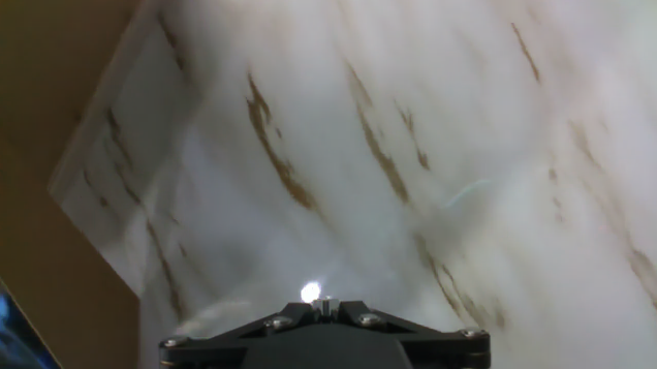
### From the camera, how far is the spot at pixel (174, 155)? Roughly is fine.
Estimated at 0.38 meters.

### Based on this photo, what's the distance between the spot at pixel (174, 155) and the spot at pixel (22, 45)? Roughly is fine.
Roughly 0.13 meters.

### Is the distance from the camera to the spot at pixel (158, 158) smaller than the distance from the camera to the spot at pixel (644, 161)? True or false?
False

### What distance is the spot at pixel (608, 61) from the camera at? Roughly is fine.
It's 0.26 meters away.

